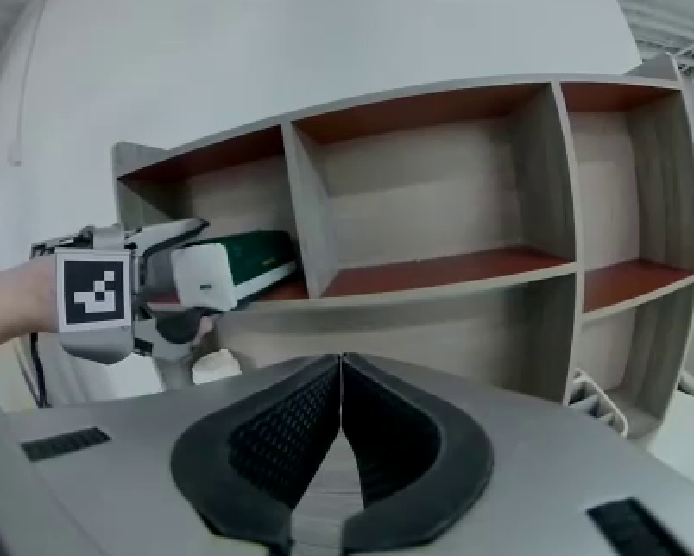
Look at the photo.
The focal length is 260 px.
Query: Estimate the real-world distance between the point at column 313, row 121 and the point at column 140, row 246. Measure in metres.
Result: 0.230
Query: 0.6m — is the point at column 387, row 144 closer than that to the camera?
Result: yes
Query: What's the range from the camera to the point at column 325, row 42, in metres?
Result: 0.319
Query: Find the depth of the point at column 144, row 80. Measure in metres.
Result: 0.386
Query: quick check: the point at column 140, row 246 or the point at column 301, row 113 closer to cam?
Result: point at column 140, row 246
